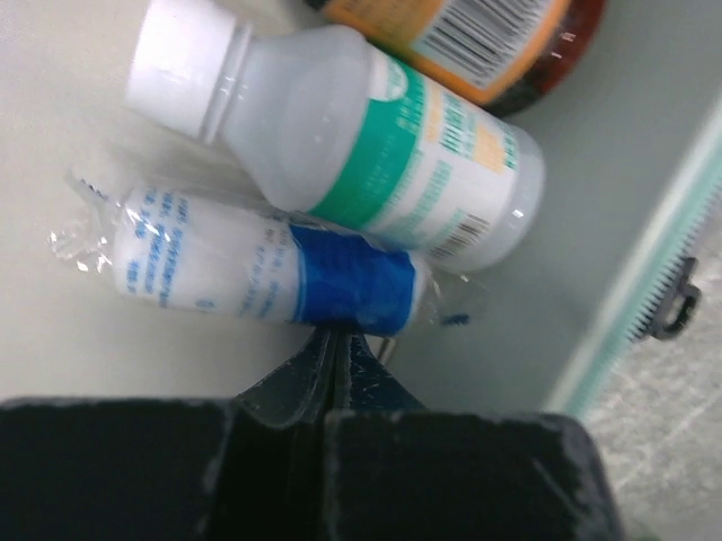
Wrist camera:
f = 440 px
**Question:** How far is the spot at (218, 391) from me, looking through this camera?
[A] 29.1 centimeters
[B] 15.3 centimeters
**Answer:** [B] 15.3 centimeters

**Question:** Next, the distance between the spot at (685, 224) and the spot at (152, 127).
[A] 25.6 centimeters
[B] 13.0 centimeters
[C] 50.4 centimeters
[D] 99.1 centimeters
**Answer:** [B] 13.0 centimeters

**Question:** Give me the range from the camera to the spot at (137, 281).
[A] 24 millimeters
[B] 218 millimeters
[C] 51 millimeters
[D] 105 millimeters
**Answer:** [D] 105 millimeters

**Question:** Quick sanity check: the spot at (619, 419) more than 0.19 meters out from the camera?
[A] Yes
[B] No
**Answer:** [A] Yes

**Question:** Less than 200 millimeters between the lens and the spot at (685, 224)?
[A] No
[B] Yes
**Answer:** [B] Yes

